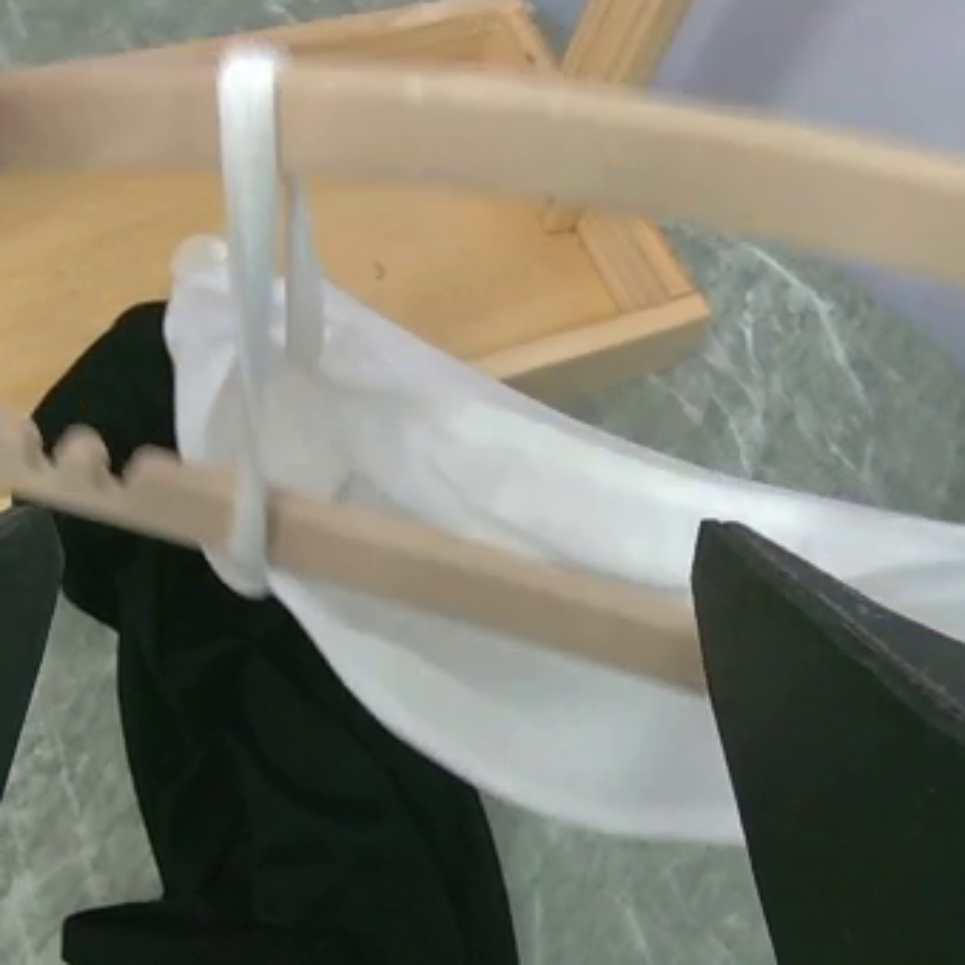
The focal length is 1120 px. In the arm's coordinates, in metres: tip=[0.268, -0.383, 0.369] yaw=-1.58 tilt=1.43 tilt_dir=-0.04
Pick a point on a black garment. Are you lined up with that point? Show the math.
Black garment: pixel (328, 940)
Where the gripper would land if it went straight down: (215, 890)
Offset right in the image: about 0.042 m
Offset up in the image: about -0.018 m
Image right, in the arm's axes = (cos(yaw), sin(yaw)) = (cos(-1.58), sin(-1.58)) = (-0.009, -1.000)
Image up, in the arm's axes = (-sin(yaw), cos(yaw)) = (1.000, -0.009)
Move = offset right * image right + offset up * image up = 0.042 * (-0.009, -1.000) + (-0.018) * (1.000, -0.009) = (-0.018, -0.042) m
Target = tip + move = (0.268, -0.383) + (-0.018, -0.042) = (0.250, -0.425) m
Distance to move = sqrt((-0.018)^2 + (-0.042)^2) = 0.046 m
Lined up (within 0.02 m)? 0.046 >= 0.02, so no
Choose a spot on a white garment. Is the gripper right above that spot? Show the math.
White garment: pixel (394, 428)
Where the gripper would land if it went straight down: (215, 890)
Offset right in the image: about 0.022 m
Offset up in the image: about 0.079 m
Image right, in the arm's axes = (cos(yaw), sin(yaw)) = (cos(-1.58), sin(-1.58)) = (-0.009, -1.000)
Image up, in the arm's axes = (-sin(yaw), cos(yaw)) = (1.000, -0.009)
Move = offset right * image right + offset up * image up = 0.022 * (-0.009, -1.000) + 0.079 * (1.000, -0.009) = (0.079, -0.023) m
Target = tip + move = (0.268, -0.383) + (0.079, -0.023) = (0.347, -0.406) m
Distance to move = sqrt(0.079^2 + (-0.023)^2) = 0.082 m
Lined up (within 0.02 m)? 0.082 >= 0.02, so no
